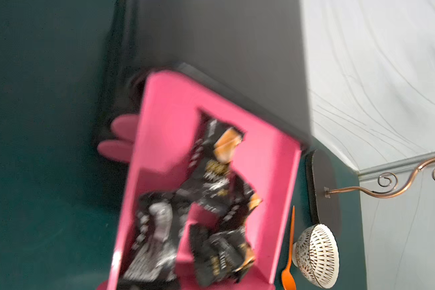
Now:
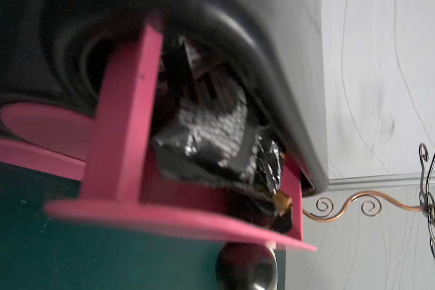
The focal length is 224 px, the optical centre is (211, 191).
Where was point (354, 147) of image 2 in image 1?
[426, 115]
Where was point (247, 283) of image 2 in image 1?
moved
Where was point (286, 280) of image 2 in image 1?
[368, 274]
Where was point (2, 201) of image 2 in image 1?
[117, 181]
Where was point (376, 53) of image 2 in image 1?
[408, 14]
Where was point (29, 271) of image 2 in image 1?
hidden
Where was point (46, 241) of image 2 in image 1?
hidden
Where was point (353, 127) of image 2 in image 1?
[415, 93]
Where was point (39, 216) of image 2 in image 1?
hidden
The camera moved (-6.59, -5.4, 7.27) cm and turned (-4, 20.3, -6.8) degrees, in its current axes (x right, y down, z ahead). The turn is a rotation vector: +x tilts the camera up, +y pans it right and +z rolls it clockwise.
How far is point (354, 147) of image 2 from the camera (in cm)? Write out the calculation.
In image 1: (426, 115)
Lens distortion: small
Without the rotation = (426, 115) rotated by (4, -20.3, 6.8) degrees = (317, 133)
Shift in x = 317 − 354 = -37 px
Pixels from centre = 317 − 211 = 106 px
Depth = (focal length × move right − pixels from centre × move ahead) ÷ shift = (224 × (-6.59) − 106 × 7.27) ÷ (-37) = (-1476.16 − 770.62) ÷ (-37) = -2246.78 ÷ (-37) = 60.7 cm
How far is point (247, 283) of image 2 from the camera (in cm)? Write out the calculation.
In image 1: it moved, so can't triangulate
Depth by eye ≈ 9.7 cm
